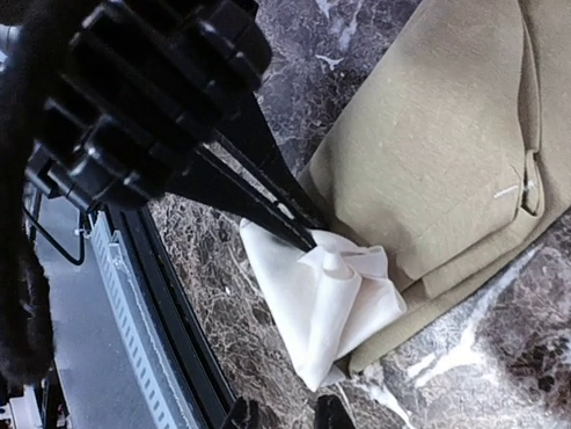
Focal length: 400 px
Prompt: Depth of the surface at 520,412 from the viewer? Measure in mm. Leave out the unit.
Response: 107

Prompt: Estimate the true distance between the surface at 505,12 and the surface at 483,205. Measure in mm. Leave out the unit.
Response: 69

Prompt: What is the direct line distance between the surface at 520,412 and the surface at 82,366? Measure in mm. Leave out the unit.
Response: 526

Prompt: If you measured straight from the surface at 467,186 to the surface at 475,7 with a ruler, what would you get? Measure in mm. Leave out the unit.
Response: 66

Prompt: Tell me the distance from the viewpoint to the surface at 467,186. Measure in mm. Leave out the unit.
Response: 123

